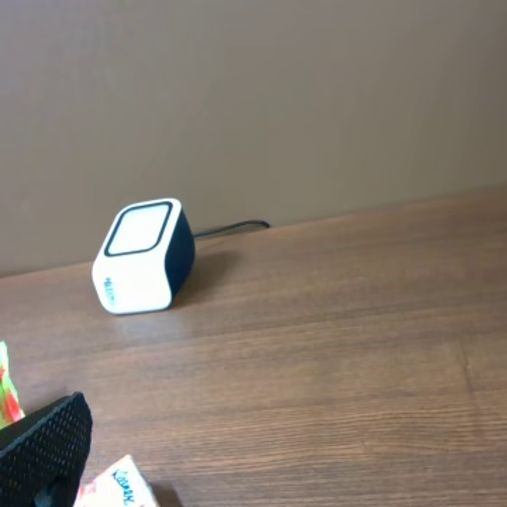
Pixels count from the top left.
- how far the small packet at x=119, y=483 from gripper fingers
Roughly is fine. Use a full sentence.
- Measured at the fingertips, my distance to the small packet at x=119, y=483 is 23 cm.
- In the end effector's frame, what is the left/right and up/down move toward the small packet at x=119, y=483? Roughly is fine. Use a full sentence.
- The sideways and vertical offset from the gripper's axis to the small packet at x=119, y=483 is 11 cm left and 16 cm down.
